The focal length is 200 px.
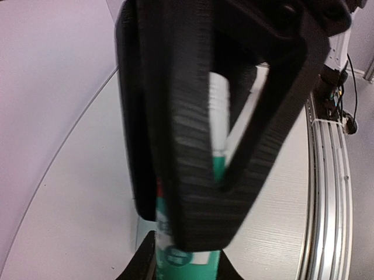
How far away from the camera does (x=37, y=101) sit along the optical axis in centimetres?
47.2

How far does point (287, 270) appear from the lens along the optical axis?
0.946 feet

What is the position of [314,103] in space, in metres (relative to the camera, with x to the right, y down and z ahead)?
(0.396, -0.098, 0.497)

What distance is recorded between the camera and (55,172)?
510 mm

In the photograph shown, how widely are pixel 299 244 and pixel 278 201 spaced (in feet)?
0.35

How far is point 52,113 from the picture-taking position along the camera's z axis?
53.4cm

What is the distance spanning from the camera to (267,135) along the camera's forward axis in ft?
0.17

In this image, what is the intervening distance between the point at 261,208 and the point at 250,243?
7.5 centimetres

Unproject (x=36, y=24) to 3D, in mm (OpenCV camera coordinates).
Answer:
(-408, -317, 396)

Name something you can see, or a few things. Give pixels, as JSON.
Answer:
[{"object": "green tube", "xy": [220, 102]}]

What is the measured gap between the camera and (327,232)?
0.992 feet

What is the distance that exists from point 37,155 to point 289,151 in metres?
0.71

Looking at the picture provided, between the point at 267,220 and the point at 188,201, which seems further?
the point at 267,220

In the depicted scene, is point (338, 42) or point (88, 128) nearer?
point (338, 42)

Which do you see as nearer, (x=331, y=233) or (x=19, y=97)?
(x=331, y=233)

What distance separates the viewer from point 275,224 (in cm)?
35.0

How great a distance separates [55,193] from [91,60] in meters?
0.48

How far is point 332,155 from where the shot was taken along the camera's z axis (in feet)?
1.30
